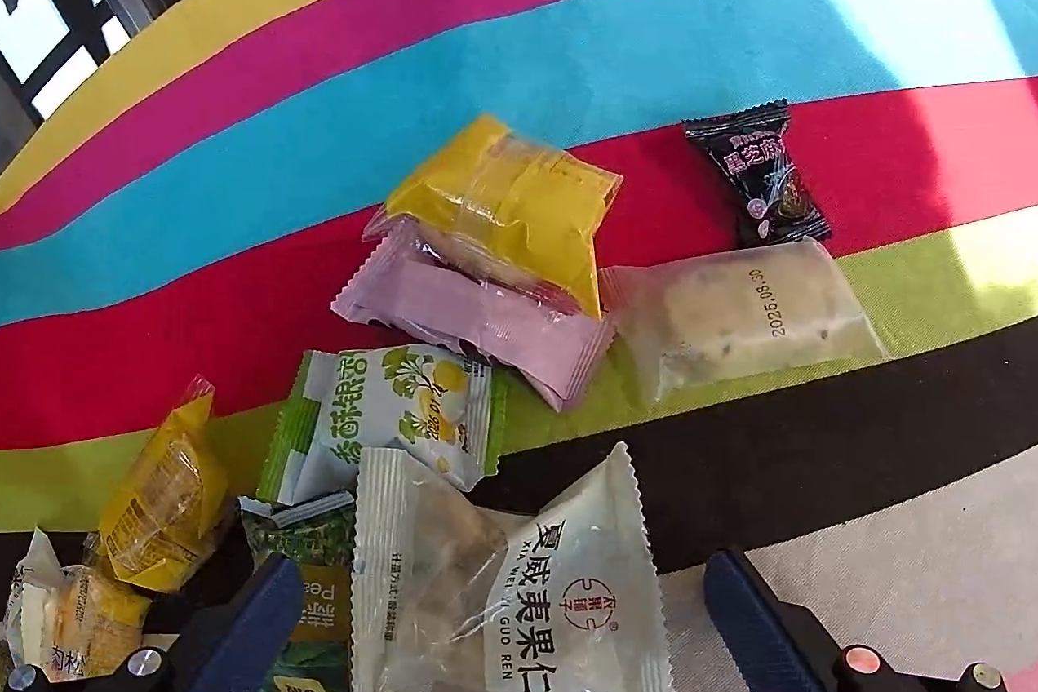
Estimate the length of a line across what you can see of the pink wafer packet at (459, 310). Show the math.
Real size ≈ 8.1 cm
Endpoints: (364, 262), (590, 377)
Size in pixels = √((590 - 364)² + (377 - 262)²) = 254 px
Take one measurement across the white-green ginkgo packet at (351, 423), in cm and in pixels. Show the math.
Real size ≈ 6.5 cm
Endpoints: (275, 430), (490, 413)
Size in pixels = √((490 - 275)² + (430 - 413)²) = 216 px
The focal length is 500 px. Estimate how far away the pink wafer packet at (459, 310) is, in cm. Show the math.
Distance from the camera = focal length · real size / size in pixels = 500 · 8.1 / 254 = 15.9 cm
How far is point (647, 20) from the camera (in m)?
0.145
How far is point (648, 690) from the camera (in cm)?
10.0
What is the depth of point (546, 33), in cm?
15.1
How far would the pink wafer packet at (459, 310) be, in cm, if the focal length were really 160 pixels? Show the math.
Distance from the camera = focal length · real size / size in pixels = 160 · 8.1 / 254 = 5.1 cm
